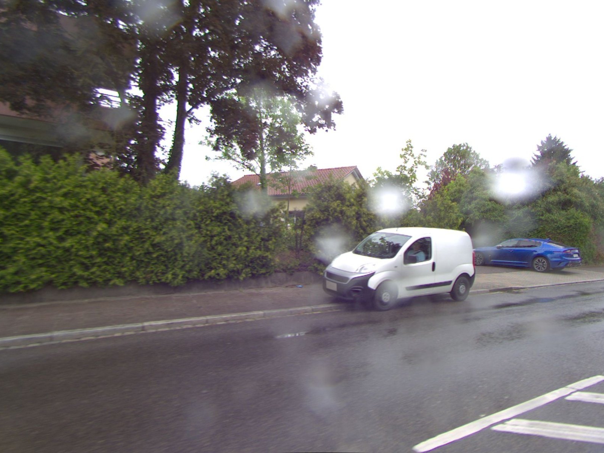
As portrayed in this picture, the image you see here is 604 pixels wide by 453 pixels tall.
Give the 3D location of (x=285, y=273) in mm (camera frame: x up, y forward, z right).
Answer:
(-1260, 10417, -431)

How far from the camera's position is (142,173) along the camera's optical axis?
456 inches

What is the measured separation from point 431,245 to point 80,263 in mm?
7678

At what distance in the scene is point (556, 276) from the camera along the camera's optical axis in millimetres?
13133

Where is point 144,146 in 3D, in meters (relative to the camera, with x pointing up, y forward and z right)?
(1.94, 9.66, -3.94)

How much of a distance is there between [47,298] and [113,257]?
1388mm

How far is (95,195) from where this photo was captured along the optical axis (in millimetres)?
8111

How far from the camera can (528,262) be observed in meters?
15.7

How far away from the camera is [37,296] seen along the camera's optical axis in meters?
7.92

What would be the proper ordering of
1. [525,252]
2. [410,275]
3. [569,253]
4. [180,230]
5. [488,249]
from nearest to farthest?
[410,275], [180,230], [569,253], [525,252], [488,249]

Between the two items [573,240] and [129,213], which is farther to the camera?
[573,240]

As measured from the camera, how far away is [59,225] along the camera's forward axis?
7875 millimetres

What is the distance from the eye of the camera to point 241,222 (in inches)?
374

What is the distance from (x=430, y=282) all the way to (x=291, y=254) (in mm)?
5561

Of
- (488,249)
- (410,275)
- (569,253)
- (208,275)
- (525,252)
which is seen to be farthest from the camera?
(488,249)

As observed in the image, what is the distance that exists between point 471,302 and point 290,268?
4.79 meters

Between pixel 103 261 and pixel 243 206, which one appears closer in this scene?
pixel 103 261

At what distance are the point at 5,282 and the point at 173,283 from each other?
3.07 m

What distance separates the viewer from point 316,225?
10.6 meters

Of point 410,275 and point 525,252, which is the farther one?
point 525,252

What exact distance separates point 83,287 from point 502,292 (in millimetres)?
10284

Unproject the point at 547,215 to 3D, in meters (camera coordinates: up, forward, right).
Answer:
(0.52, 17.66, 12.19)

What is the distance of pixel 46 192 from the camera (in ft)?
25.3
